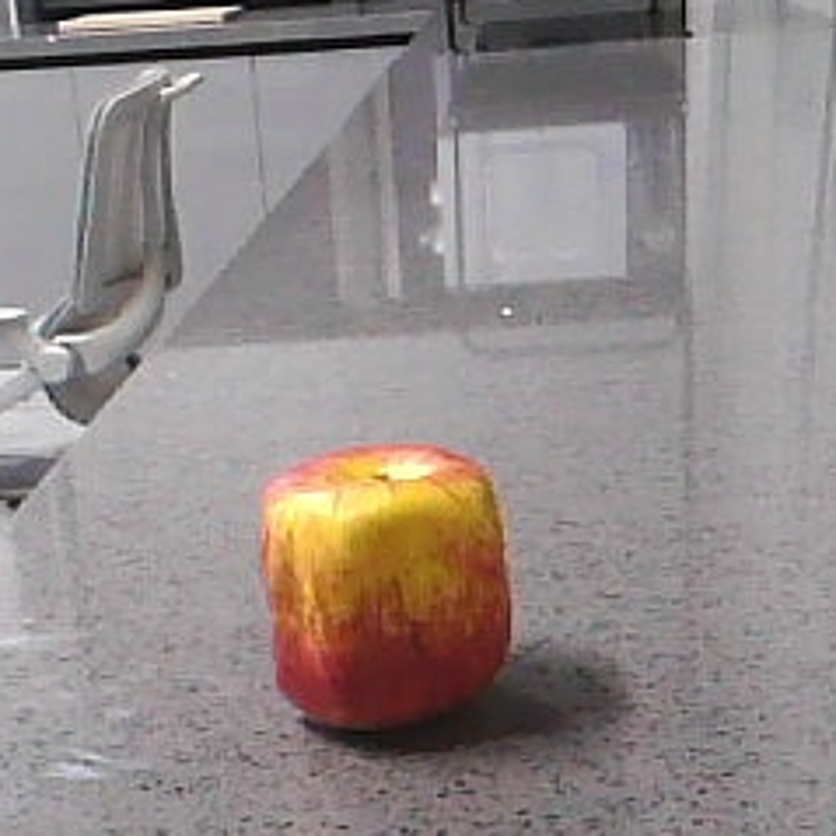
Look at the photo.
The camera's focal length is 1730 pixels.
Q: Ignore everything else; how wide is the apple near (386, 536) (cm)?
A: 5.9 cm
